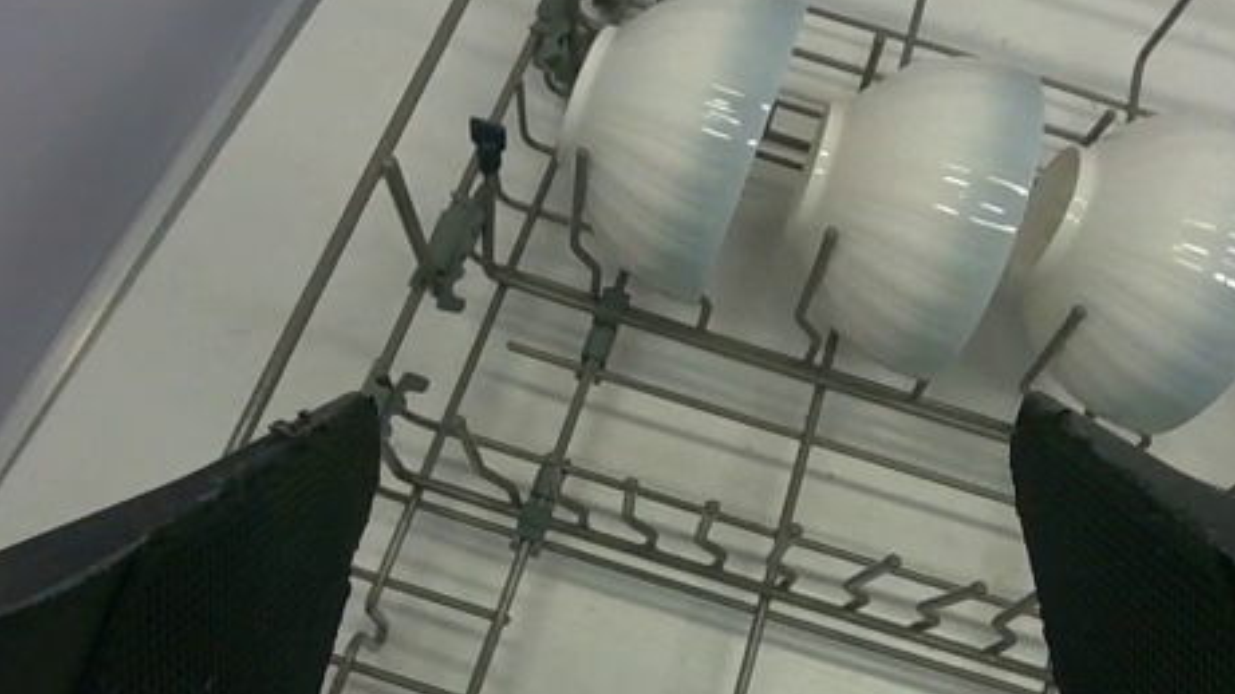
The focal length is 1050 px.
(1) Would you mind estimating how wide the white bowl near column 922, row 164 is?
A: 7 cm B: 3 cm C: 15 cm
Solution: A
